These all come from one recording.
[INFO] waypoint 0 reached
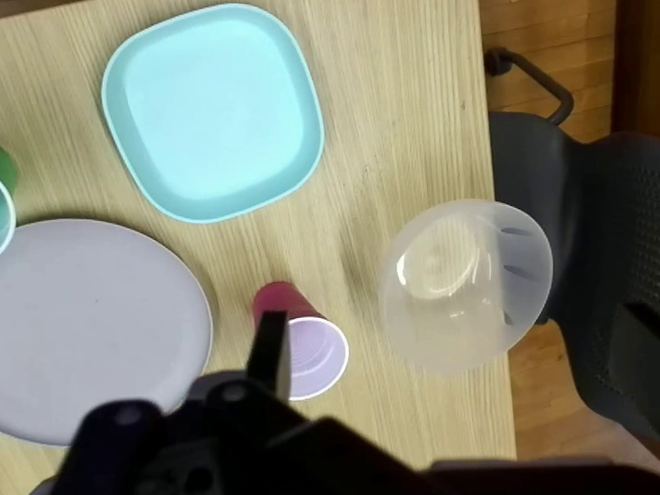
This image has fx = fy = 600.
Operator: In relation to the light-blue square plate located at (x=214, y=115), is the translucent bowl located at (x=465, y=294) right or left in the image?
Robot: Right.
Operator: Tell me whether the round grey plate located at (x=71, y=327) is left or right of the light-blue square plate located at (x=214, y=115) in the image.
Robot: Left.
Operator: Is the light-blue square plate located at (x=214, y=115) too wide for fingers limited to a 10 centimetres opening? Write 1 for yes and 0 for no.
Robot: 1
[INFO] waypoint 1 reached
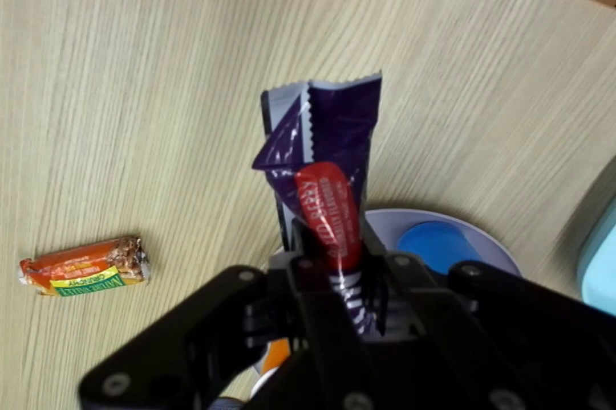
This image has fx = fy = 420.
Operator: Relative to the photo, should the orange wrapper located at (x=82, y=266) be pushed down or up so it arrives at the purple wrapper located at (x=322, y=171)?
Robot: Up.
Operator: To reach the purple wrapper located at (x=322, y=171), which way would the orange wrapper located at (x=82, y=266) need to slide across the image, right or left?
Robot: Right.
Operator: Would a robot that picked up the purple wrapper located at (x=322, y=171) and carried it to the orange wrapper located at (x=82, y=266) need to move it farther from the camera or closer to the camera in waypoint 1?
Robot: Farther.
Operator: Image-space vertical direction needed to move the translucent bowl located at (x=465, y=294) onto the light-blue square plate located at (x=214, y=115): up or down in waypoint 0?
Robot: Up.
